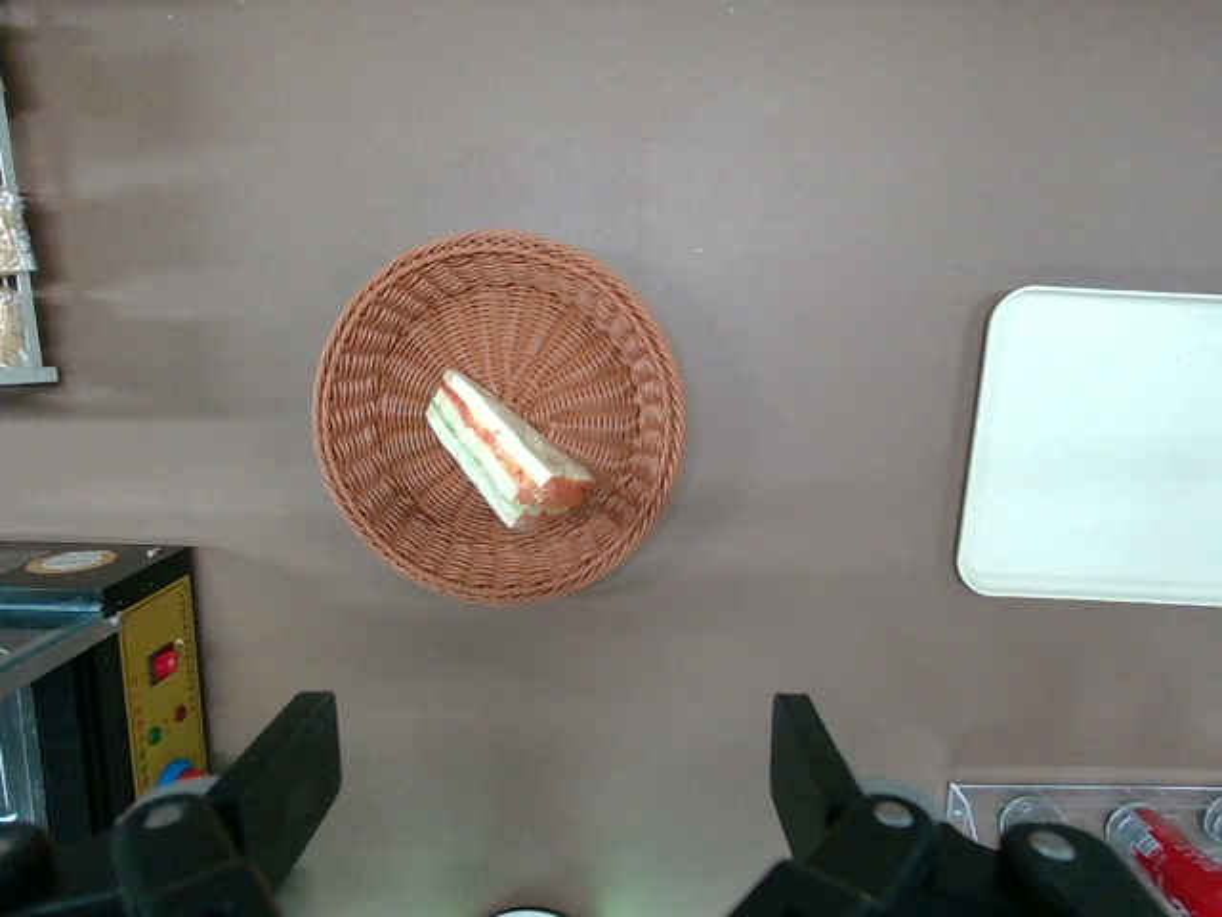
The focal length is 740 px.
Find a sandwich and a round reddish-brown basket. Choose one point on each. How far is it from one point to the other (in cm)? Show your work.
Sandwich: at (506, 451), depth: about 54.1 cm
Round reddish-brown basket: at (384, 325), depth: about 59.5 cm
Difference across the image: about 14.8 cm
Depth difference = 59.5 - 54.1 = 5.4 cm
Straight-line distance = sqrt(difference across the image^2 + depth difference^2) = sqrt(14.8^2 + 5.4^2) = 15.8 cm
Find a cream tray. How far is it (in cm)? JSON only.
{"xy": [1106, 440], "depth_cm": 62.2}
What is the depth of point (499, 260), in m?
0.574
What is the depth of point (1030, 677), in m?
0.666
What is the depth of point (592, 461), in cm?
62.6
